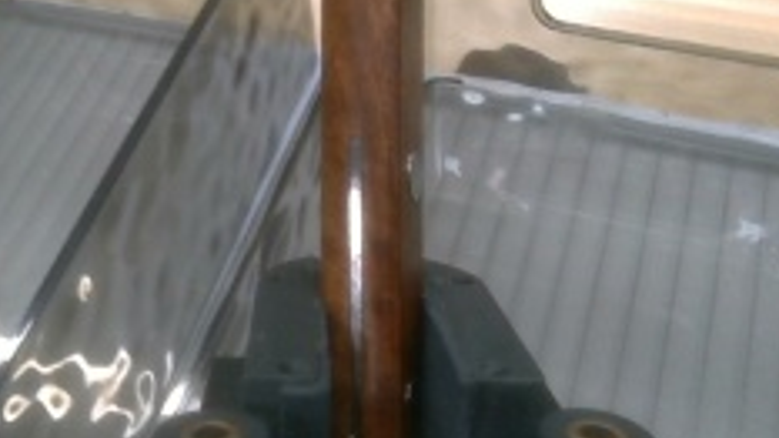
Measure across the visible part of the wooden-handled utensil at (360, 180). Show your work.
True span ≈ 1.1 cm
Edge pixels: (322, 180), (412, 180)
Span in pixels = 412 − 322 = 90 px
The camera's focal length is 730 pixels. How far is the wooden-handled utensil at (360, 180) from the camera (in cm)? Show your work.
Depth = focal length × true span ÷ span in pixels = 730 × 1.1 ÷ 90 = 8.9 cm
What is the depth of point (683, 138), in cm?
22.7
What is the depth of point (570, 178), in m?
0.225
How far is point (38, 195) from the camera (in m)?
0.246
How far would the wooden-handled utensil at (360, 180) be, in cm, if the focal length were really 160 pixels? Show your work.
Depth = focal length × true span ÷ span in pixels = 160 × 1.1 ÷ 90 = 2.0 cm
